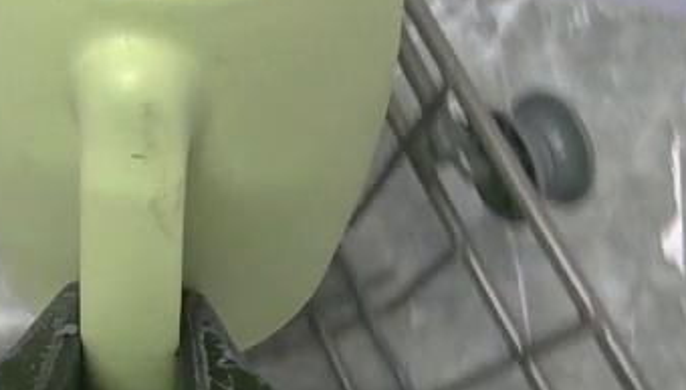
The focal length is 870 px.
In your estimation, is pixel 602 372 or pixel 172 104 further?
pixel 602 372

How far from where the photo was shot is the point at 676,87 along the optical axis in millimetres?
333

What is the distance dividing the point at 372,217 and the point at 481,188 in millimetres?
76

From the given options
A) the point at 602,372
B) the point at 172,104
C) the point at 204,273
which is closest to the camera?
the point at 172,104

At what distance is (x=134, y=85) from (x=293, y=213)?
4.1cm

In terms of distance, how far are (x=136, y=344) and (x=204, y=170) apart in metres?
0.024

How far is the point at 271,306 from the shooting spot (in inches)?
6.12

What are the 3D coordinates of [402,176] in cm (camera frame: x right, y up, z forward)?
(1.8, 0.6, 29.4)

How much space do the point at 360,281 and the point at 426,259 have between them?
0.025 metres

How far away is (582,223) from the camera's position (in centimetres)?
30.4

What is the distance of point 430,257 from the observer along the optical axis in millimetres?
287

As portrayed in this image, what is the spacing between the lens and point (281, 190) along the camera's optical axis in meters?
0.127

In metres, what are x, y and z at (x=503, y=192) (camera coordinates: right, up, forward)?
(0.035, 0.000, 0.209)

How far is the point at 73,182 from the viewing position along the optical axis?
0.118 meters

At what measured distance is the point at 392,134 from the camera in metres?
0.298

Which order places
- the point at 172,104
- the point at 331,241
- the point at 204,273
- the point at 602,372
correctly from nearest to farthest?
the point at 172,104 → the point at 204,273 → the point at 331,241 → the point at 602,372

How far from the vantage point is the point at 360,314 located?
27.2 centimetres

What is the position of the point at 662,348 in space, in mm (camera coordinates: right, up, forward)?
(98, -48, 294)

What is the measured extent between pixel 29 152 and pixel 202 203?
1.00 inches

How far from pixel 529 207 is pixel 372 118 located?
72mm

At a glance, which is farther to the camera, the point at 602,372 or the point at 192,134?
the point at 602,372

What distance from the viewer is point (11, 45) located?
0.105 meters
